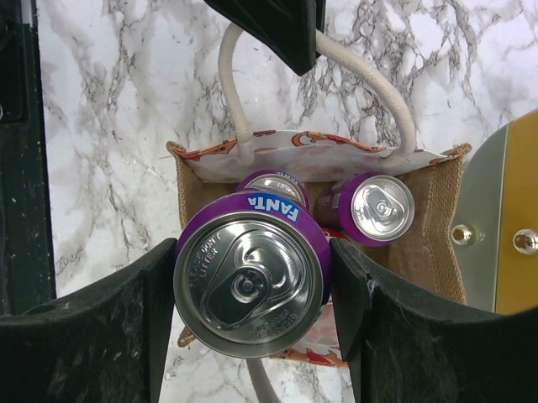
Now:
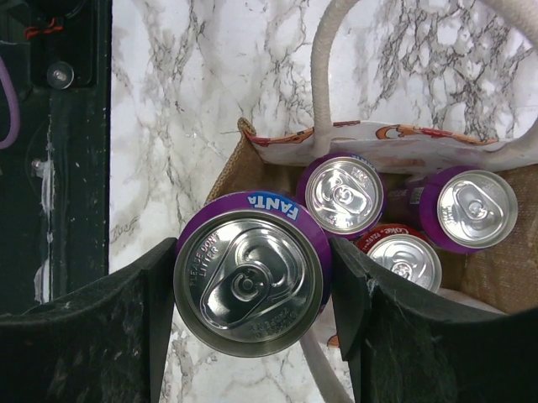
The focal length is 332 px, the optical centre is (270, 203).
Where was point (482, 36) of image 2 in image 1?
[382, 59]
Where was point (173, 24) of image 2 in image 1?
[103, 57]
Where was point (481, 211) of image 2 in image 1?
[386, 209]
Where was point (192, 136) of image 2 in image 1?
[132, 163]
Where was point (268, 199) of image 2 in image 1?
moved
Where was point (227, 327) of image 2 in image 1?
moved
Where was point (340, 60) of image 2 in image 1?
[264, 85]
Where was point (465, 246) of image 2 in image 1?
[377, 240]
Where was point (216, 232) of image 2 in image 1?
moved
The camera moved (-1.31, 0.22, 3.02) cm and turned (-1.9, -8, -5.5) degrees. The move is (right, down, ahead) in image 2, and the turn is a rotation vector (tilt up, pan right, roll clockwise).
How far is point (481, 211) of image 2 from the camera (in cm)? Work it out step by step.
Same point in image 1: (386, 209)
Lens distortion: small
Without the rotation = (386, 209) rotated by (1.9, 8, 5.5) degrees = (440, 212)
Parallax in x = 440 - 481 = -41 px
Pixels from centre = 440 - 270 = 170 px
Depth = (focal length * move right - pixels from centre * move ahead) / parallax = (332 * (-1.31) - 170 * 3.02) / (-41) = (-434.92 - 513.4) / (-41) = -948.32 / (-41) = 23.1 cm
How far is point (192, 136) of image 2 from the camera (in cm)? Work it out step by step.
Same point in image 1: (132, 163)
Lens distortion: small
Without the rotation = (132, 163) rotated by (1.9, 8, 5.5) degrees = (188, 143)
Parallax in y = 143 - 136 = 7 px, too small to triangulate
Depth by eye ~ 35.3 cm
